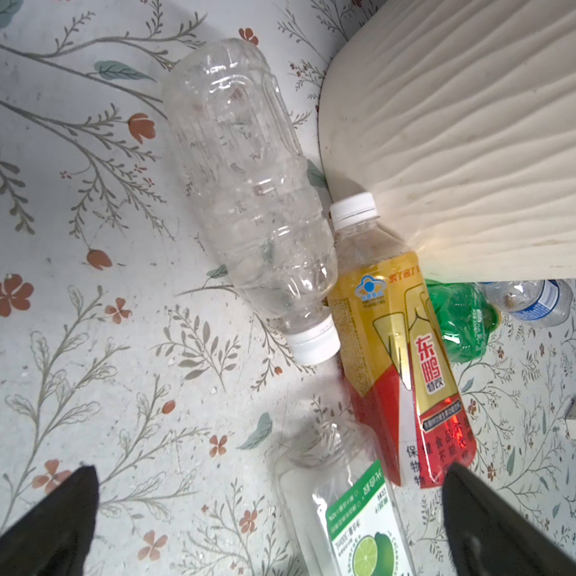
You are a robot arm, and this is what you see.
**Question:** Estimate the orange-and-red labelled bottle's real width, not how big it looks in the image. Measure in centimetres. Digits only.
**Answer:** 6.5

